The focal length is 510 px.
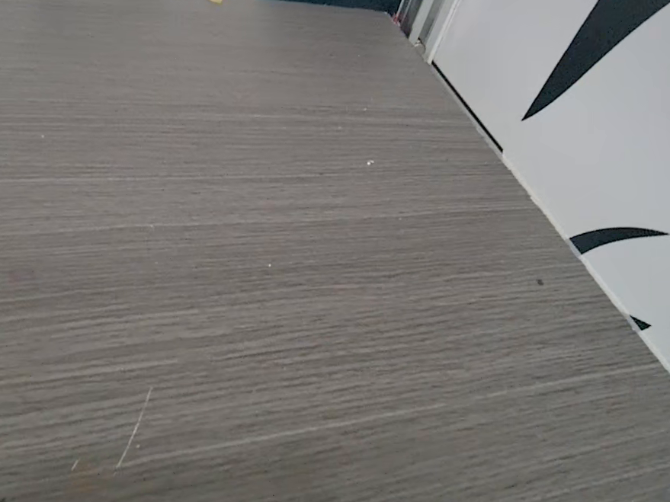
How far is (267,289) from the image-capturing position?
0.708ft

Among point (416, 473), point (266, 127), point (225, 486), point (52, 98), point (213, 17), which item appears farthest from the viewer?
point (213, 17)

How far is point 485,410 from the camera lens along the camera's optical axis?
21.2cm

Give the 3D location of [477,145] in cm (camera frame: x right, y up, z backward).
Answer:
(8.6, 6.1, -35.0)

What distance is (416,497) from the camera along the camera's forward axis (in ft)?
0.579

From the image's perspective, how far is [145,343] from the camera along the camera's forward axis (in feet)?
0.587

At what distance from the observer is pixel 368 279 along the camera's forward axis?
241 millimetres

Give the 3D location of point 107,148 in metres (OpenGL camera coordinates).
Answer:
(-0.115, 0.047, -0.243)

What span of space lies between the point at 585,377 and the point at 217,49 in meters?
0.273

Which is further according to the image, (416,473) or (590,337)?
(590,337)

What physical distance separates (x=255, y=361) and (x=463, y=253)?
0.435 ft

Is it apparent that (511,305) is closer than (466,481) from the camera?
No

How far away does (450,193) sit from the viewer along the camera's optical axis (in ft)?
1.010

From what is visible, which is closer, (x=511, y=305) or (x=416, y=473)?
(x=416, y=473)

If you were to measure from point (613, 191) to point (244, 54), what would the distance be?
249mm

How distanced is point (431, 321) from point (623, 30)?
0.228 m

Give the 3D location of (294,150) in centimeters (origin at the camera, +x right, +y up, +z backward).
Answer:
(-2.6, 5.2, -29.1)

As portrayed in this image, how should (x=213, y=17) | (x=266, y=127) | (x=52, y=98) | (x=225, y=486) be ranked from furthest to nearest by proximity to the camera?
(x=213, y=17)
(x=266, y=127)
(x=52, y=98)
(x=225, y=486)

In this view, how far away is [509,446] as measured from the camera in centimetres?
20.5

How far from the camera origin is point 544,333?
0.254 metres

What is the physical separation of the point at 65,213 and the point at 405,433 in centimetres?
16.3

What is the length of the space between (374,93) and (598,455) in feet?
0.780

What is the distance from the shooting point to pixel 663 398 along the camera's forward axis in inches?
9.84
